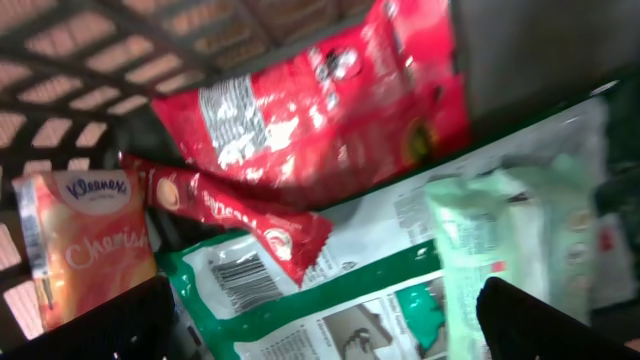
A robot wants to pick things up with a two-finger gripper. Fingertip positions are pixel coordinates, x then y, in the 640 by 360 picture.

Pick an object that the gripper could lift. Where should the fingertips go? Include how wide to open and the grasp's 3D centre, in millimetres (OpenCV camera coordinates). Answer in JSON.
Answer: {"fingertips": [[255, 248], [296, 172]], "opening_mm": 46, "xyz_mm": [-23, 16, 163]}

